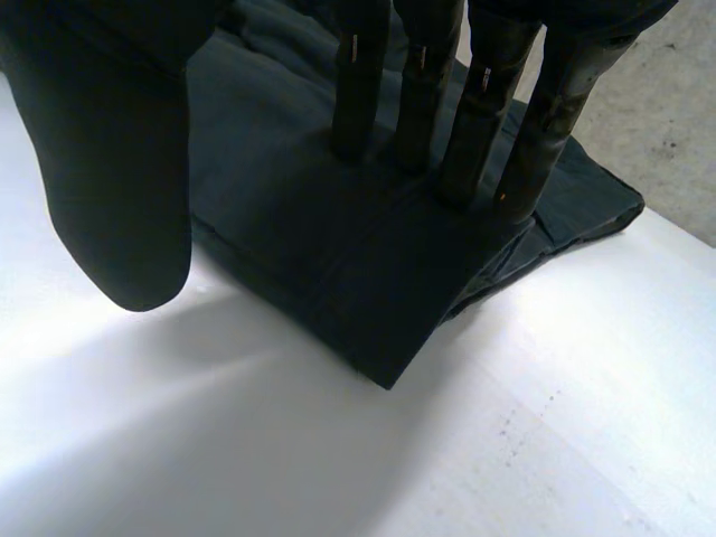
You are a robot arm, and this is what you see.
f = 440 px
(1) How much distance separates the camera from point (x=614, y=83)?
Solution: Around 57.8 cm
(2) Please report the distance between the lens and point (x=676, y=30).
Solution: Around 52.7 cm
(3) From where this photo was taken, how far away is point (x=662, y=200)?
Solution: Around 57.5 cm
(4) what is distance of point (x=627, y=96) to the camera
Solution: Around 57.3 cm
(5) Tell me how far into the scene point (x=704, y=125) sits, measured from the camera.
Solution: Around 53.2 cm
